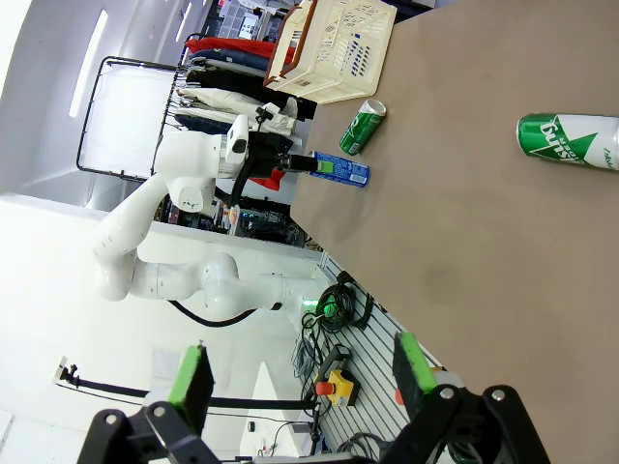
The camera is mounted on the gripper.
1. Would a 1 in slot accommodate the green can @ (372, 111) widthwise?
no
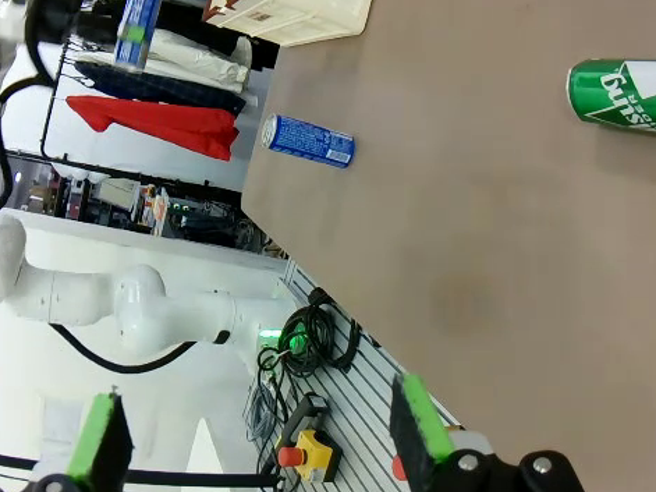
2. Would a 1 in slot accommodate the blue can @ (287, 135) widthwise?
no
